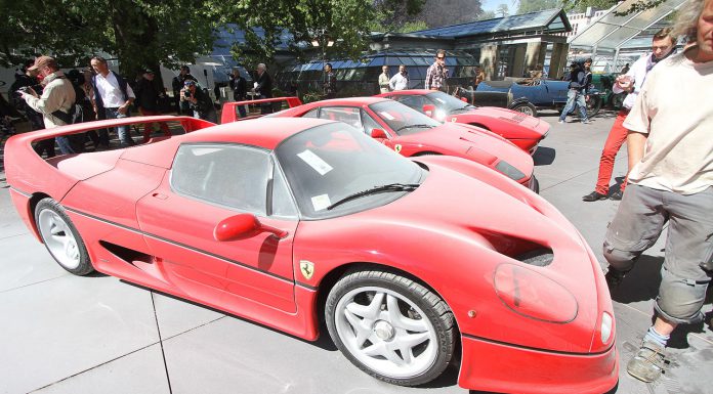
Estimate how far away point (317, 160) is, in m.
2.15
